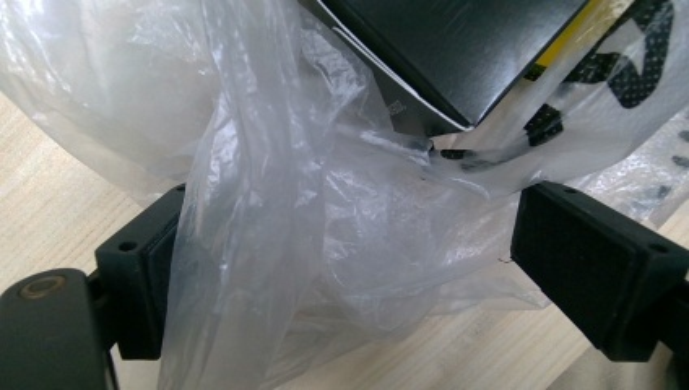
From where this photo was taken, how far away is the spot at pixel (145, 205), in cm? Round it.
~10 cm
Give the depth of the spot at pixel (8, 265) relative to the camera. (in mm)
~112 mm
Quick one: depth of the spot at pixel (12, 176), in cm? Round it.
~11 cm
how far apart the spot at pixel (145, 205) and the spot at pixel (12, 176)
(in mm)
~48 mm
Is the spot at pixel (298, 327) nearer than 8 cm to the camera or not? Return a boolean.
False
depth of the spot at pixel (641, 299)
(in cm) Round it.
~7 cm
